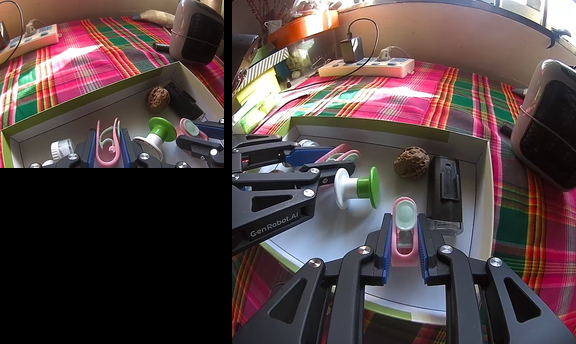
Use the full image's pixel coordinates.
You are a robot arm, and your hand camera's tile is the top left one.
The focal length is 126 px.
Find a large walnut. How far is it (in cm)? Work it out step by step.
Position in the image: (158, 99)
Endpoints: (150, 89), (164, 109)
Span in pixels = √((164 − 150)² + (109 − 89)²) = 24 px
Actual span ≈ 2.6 cm
Depth = focal length × actual span ÷ span in pixels = 126 × 2.6 ÷ 24 = 13.7 cm
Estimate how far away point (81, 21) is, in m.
0.323
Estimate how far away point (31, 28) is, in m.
0.230
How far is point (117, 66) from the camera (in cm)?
19.6
